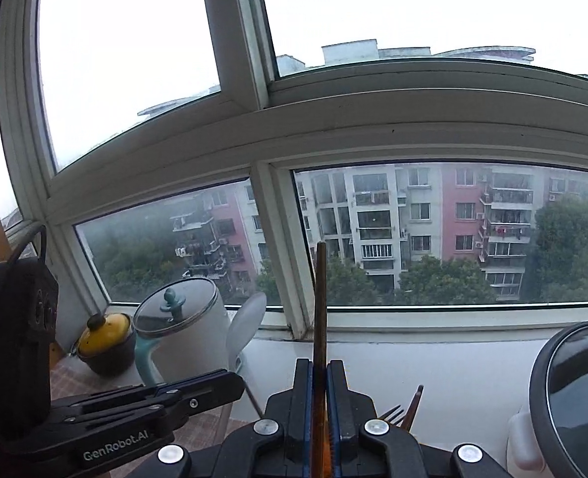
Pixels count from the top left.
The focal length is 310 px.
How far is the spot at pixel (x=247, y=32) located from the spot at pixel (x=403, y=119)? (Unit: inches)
10.3 inches
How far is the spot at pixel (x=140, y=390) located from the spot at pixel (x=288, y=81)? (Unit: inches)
17.4 inches
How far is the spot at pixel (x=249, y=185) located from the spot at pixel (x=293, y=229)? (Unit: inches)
4.5 inches
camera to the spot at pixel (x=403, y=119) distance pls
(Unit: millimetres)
358 millimetres
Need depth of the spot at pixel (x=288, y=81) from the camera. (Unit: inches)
17.0 inches
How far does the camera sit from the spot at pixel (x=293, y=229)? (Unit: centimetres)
51.6 centimetres
